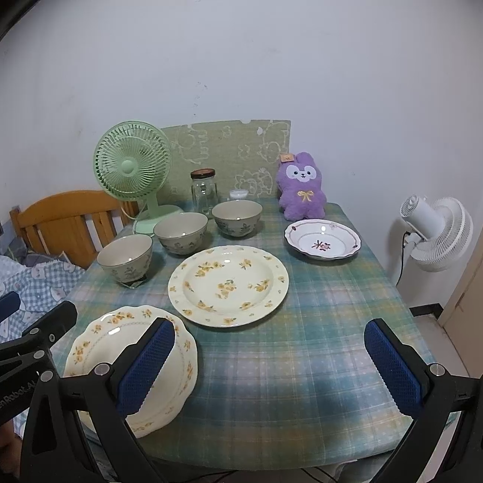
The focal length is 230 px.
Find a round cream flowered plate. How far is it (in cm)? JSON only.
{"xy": [228, 284], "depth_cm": 41.2}
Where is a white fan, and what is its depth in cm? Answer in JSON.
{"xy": [436, 232], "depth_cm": 62.1}
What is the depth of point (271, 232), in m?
0.590
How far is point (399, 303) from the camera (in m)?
0.370
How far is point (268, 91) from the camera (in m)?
0.573
